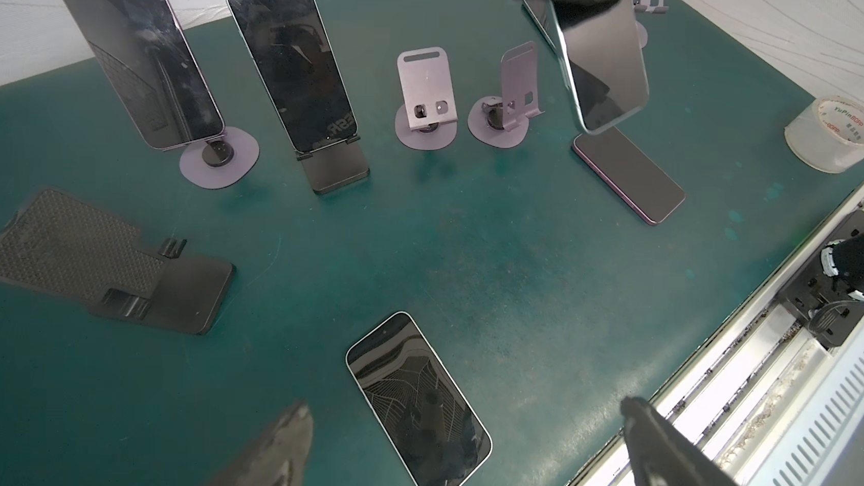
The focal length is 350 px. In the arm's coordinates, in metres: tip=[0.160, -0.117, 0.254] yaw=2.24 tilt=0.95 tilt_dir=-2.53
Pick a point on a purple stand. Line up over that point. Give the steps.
Purple stand: at (211, 178)
Spot straight below the gripper: (440, 420)
Error right in the image ≈ -0.272 m
Error up in the image ≈ 0.237 m
Image right, in the arm's axes = (cos(yaw), sin(yaw)) = (cos(2.24), sin(2.24)) = (-0.620, 0.784)
Image up, in the arm's axes = (-sin(yaw), cos(yaw)) = (-0.784, -0.620)
Move = error right × image right + error up × image up = -0.272 × (-0.620, 0.784) + 0.237 × (-0.784, -0.620) = (-0.017, -0.360) m
Target = tip + move = (0.160, -0.117) + (-0.017, -0.360) = (0.143, -0.477) m
Distance to move = √((-0.017)² + (-0.360)²) = 0.360 m
Lined up to begin with (within 0.02 m)? 0.360 ≥ 0.02, so no
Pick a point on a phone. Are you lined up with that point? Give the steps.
Phone: at (422, 410)
Spot straight below the gripper: (440, 420)
Error right in the image ≈ -0.017 m
Error up in the image ≈ 0.008 m
Image right, in the arm's axes = (cos(yaw), sin(yaw)) = (cos(2.24), sin(2.24)) = (-0.620, 0.784)
Image up, in the arm's axes = (-sin(yaw), cos(yaw)) = (-0.784, -0.620)
Move = error right × image right + error up × image up = -0.017 × (-0.620, 0.784) + 0.008 × (-0.784, -0.620) = (0.004, -0.018) m
Target = tip + move = (0.160, -0.117) + (0.004, -0.018) = (0.164, -0.135) m
Distance to move = √(0.004² + (-0.018)²) = 0.018 m
Lined up (within 0.02 m)? 0.018 < 0.02, so yes
